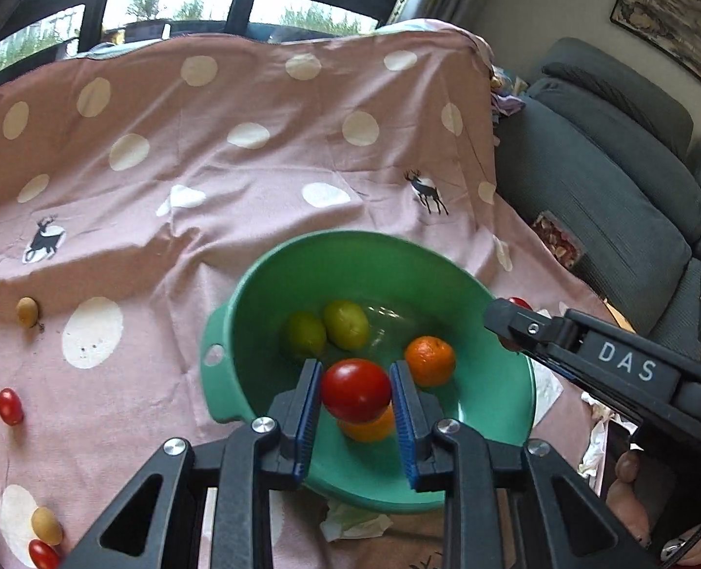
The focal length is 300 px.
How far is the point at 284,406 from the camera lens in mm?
90

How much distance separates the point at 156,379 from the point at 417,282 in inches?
8.85

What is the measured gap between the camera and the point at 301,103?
45.5 centimetres

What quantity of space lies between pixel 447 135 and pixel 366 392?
53.5 cm

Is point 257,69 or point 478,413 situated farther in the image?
point 257,69

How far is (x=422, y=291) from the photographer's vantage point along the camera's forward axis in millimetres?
258

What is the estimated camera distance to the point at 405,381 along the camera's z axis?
102 mm

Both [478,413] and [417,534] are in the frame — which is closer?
[417,534]

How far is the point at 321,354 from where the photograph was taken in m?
0.216

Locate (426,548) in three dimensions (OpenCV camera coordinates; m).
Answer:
(0.046, 0.164, 0.127)

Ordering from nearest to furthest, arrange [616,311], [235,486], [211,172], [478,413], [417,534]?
[235,486] → [417,534] → [478,413] → [211,172] → [616,311]

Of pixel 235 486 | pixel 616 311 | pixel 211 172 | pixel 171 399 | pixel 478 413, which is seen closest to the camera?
pixel 235 486

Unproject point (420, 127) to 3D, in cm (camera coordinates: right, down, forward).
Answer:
(12.4, -28.7, 48.0)

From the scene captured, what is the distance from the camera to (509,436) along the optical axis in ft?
0.487

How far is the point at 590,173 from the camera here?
0.494 m

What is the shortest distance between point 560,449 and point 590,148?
709 millimetres

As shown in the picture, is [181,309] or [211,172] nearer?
[181,309]

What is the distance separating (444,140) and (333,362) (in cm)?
46.7

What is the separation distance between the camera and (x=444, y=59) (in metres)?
0.451

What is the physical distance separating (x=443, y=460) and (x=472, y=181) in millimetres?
578

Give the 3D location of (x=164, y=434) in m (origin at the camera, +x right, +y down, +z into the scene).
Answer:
(-0.124, 0.097, 0.151)

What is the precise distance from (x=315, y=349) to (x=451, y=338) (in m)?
0.122

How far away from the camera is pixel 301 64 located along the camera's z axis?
44.2 centimetres
